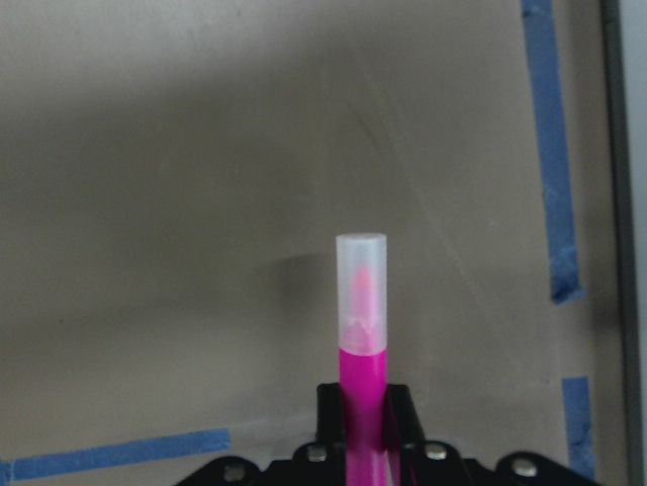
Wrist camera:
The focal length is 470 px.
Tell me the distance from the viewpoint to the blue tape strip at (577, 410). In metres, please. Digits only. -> 0.184
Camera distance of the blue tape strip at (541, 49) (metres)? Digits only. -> 0.157
